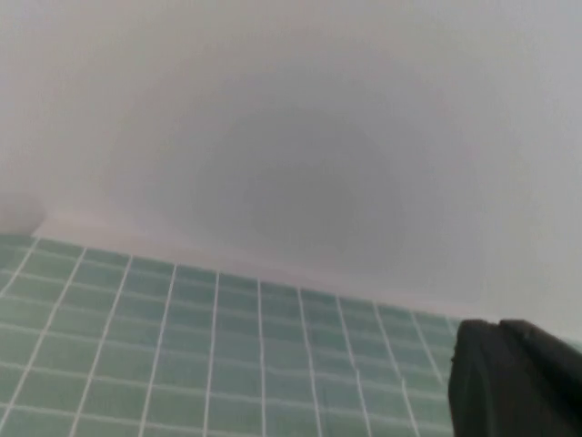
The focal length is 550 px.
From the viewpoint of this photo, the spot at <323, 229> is 0.600m away.
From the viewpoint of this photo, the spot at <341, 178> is 0.570m away.
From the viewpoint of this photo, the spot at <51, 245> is 0.570m away.
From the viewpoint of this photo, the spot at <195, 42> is 0.492m away.
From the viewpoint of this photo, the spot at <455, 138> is 0.552m away.
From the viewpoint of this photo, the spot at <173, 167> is 0.560m away.
